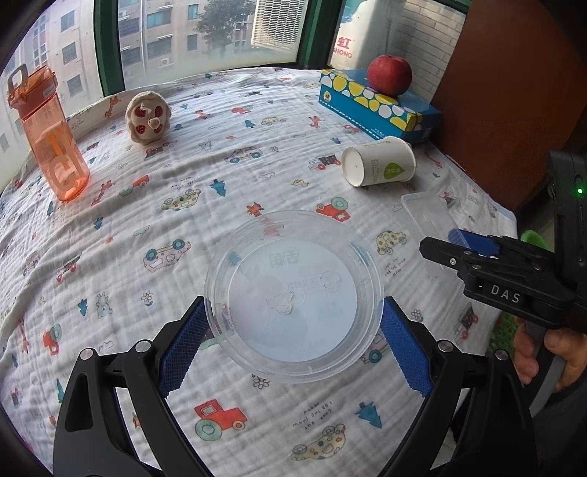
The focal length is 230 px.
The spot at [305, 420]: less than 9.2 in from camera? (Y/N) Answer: Y
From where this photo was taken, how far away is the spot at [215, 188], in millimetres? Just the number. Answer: 256
